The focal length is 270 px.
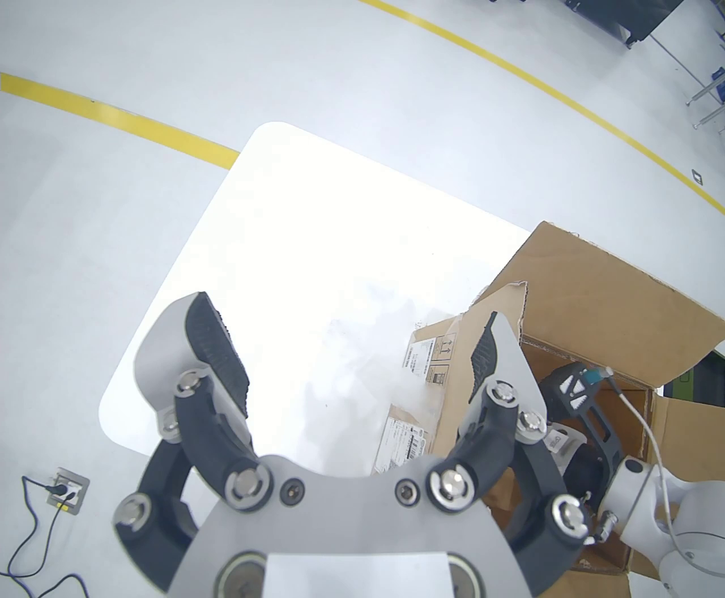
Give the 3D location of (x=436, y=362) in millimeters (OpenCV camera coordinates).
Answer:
(104, 74, 332)

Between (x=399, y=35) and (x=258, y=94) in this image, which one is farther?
(x=399, y=35)

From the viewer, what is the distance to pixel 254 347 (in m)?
0.410

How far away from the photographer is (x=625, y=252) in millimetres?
1519

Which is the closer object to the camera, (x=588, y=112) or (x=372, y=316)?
(x=372, y=316)

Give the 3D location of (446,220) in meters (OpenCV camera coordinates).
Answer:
(0.184, -0.159, 0.525)

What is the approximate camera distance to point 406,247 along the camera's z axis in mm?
496

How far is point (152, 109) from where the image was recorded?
1106mm

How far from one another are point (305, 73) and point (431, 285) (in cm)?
144.1

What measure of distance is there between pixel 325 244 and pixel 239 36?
1.598 metres

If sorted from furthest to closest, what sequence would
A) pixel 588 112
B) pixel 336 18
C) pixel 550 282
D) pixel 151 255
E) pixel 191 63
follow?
1. pixel 588 112
2. pixel 336 18
3. pixel 191 63
4. pixel 151 255
5. pixel 550 282

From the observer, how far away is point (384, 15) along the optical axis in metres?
1.541

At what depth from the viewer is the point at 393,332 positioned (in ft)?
1.503

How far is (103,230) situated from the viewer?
95.6cm

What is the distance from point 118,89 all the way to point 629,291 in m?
1.824

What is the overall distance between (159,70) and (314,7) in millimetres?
966

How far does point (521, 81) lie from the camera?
5.452 feet

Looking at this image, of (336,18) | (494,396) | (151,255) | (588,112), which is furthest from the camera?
(588,112)

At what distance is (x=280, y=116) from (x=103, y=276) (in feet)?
3.277

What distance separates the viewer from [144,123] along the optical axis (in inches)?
42.65

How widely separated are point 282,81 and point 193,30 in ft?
1.797

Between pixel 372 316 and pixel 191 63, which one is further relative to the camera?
pixel 191 63

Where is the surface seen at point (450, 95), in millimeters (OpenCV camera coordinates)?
(561, -1177, 1487)
